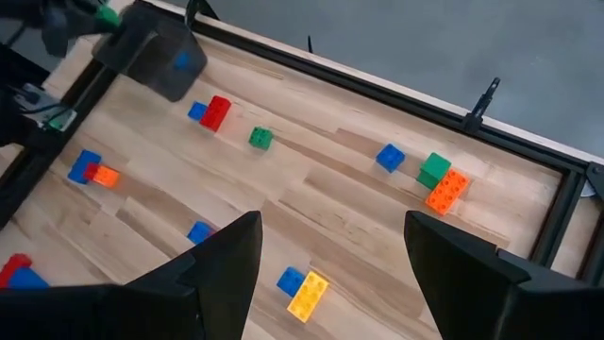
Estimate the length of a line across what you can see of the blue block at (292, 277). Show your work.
Physical span ~ 3.4 cm
Opposite edges: (284, 290), (298, 271)
Span in pixels = sqrt((298 - 284)**2 + (290 - 271)**2) = 24 px
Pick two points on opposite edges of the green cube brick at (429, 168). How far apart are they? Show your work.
Physical span ~ 3.2 cm
Opposite edges: (422, 164), (443, 177)
Span in pixels = sqrt((443 - 422)**2 + (177 - 164)**2) = 25 px
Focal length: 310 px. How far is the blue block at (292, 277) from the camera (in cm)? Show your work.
Depth = focal length * physical span / span in pixels = 310 * 3.4 / 24 = 43.9 cm
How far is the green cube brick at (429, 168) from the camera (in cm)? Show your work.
Depth = focal length * physical span / span in pixels = 310 * 3.2 / 25 = 39.7 cm
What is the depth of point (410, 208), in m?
0.465
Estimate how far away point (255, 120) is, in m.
0.571
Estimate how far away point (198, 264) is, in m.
0.067
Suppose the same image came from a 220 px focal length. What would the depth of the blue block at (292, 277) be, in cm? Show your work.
Depth = focal length * physical span / span in pixels = 220 * 3.4 / 24 = 31.2 cm
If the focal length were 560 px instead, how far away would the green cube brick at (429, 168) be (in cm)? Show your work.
Depth = focal length * physical span / span in pixels = 560 * 3.2 / 25 = 71.7 cm
